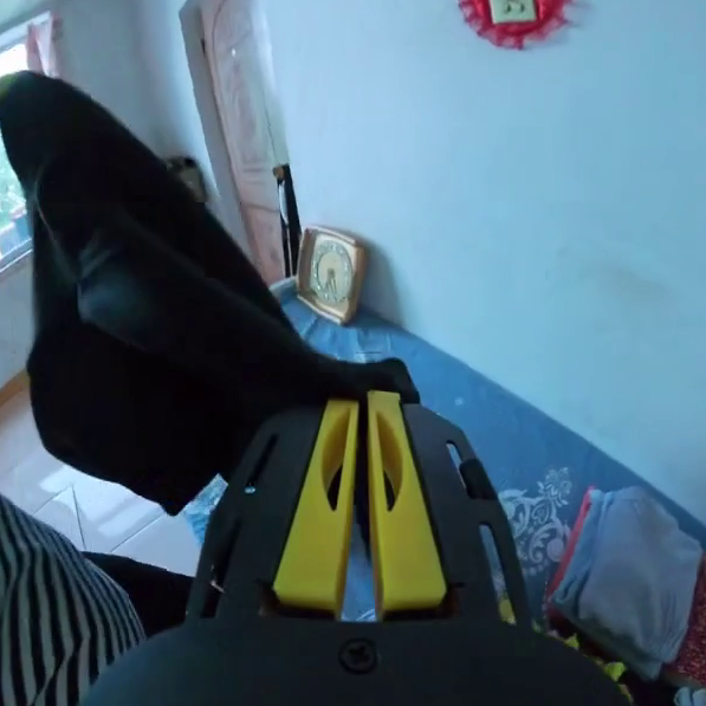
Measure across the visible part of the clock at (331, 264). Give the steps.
Physical size ~ 33.8 cm
Edge pixels: (323, 316), (338, 230)
Size in pixels = sqrt((338 - 323)**2 + (316 - 230)**2) = 87 px
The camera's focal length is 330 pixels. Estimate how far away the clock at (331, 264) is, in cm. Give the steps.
Depth = focal length * physical size / size in pixels = 330 * 33.8 / 87 = 128.2 cm
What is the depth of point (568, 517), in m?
0.662
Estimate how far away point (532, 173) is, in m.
0.549
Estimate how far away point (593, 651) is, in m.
0.412
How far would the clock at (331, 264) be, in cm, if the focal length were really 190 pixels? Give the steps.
Depth = focal length * physical size / size in pixels = 190 * 33.8 / 87 = 73.8 cm
